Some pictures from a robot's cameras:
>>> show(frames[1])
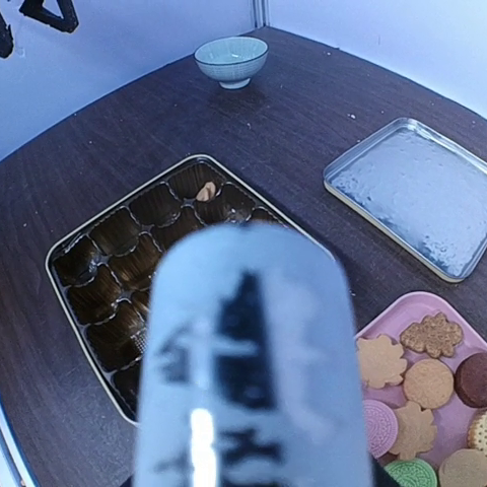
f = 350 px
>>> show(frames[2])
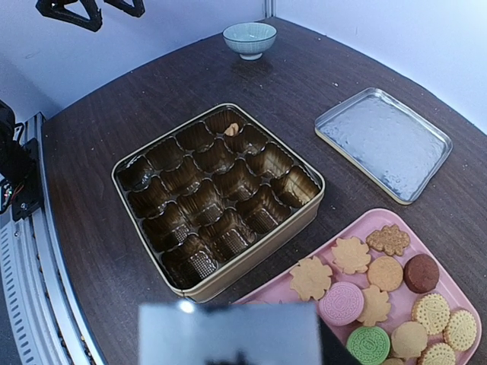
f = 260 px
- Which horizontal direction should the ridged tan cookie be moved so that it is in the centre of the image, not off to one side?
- Left
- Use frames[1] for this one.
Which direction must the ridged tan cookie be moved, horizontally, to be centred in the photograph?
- Left
